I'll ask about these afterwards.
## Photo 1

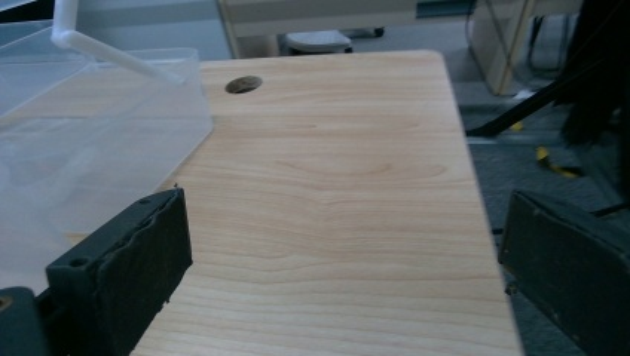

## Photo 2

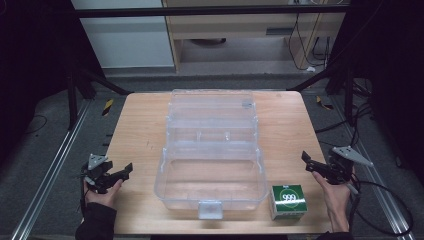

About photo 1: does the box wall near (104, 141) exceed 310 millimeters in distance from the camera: No
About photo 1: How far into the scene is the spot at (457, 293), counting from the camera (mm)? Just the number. 184
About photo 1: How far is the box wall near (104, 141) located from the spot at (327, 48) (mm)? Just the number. 1892
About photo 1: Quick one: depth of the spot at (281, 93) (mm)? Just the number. 395
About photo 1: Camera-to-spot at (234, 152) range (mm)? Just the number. 315
